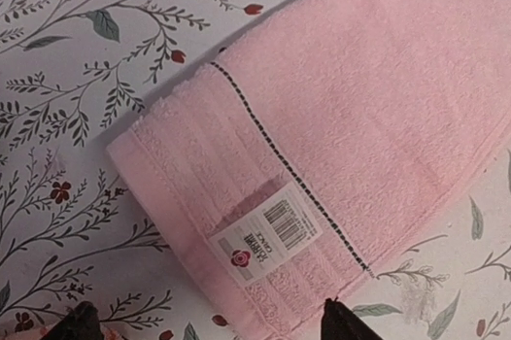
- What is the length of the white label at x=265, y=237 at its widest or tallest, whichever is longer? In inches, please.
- I'd say 2.1 in.
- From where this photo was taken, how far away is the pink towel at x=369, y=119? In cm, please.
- I'd estimate 17.1 cm.
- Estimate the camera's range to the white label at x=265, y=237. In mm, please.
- It's roughly 155 mm from the lens.
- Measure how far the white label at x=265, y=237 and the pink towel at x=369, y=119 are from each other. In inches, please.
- I get 3.5 in.
